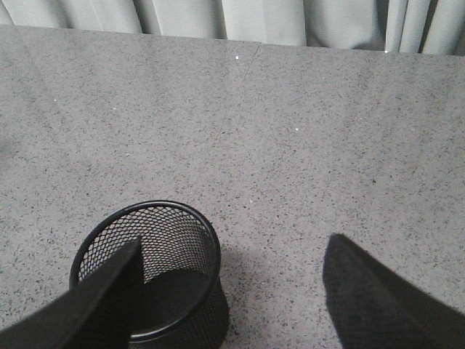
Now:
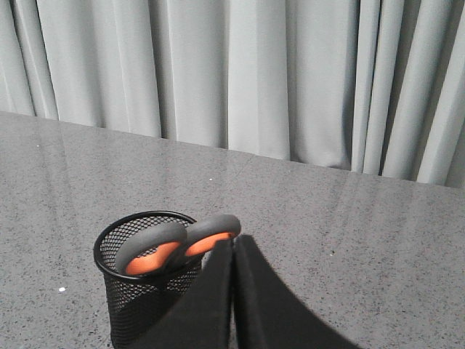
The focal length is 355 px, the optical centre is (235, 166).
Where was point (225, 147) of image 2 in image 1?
[223, 38]
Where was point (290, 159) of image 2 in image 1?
[308, 44]
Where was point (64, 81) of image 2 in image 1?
out of view
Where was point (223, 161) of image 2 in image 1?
[223, 61]
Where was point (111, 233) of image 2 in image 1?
[94, 244]
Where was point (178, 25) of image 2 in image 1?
out of view
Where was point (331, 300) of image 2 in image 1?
[377, 254]
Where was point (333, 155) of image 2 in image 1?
[362, 31]
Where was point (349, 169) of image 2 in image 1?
[382, 48]
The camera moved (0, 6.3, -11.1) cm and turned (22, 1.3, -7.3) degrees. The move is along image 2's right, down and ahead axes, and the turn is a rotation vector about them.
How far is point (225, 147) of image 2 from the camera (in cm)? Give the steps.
In image 1: (223, 38)
Lens distortion: small
Corrected for the turn = (223, 38) rotated by (-22, -1.3, 7.3) degrees = (223, 178)
Shift in y = 178 - 147 = 31 px
Pixels from centre = 178 - 166 = 12 px
Depth = (focal length * move down - pixels from centre * move ahead) / shift = (355 * 6.3 - 12 * (-11.1)) / 31 = (2236.5 - (-133.2)) / 31 = 2369.7 / 31 = 76.4 cm
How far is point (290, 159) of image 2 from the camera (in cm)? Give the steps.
In image 1: (308, 44)
Lens distortion: small
Corrected for the turn = (308, 44) rotated by (-22, -1.3, 7.3) degrees = (302, 194)
Shift in y = 194 - 159 = 35 px
Pixels from centre = 194 - 166 = 28 px
Depth = (focal length * move down - pixels from centre * move ahead) / shift = (355 * 6.3 - 28 * (-11.1)) / 35 = (2236.5 - (-310.8)) / 35 = 2547.3 / 35 = 72.8 cm
